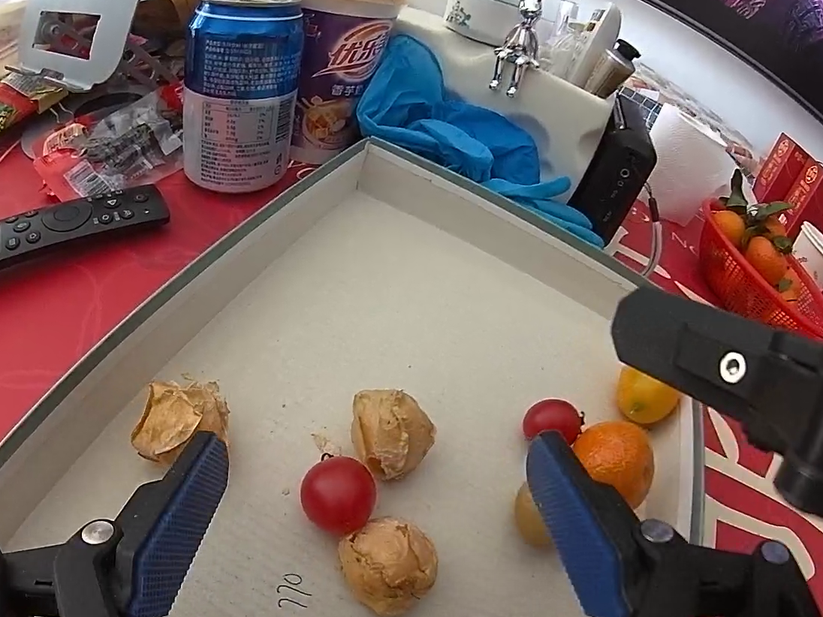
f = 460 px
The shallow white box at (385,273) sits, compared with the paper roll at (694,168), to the left in the photo.
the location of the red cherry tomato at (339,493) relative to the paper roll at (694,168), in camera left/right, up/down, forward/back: 31.2 cm to the left, 19.1 cm down and 22.3 cm back
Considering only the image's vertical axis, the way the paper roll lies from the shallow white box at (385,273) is up.
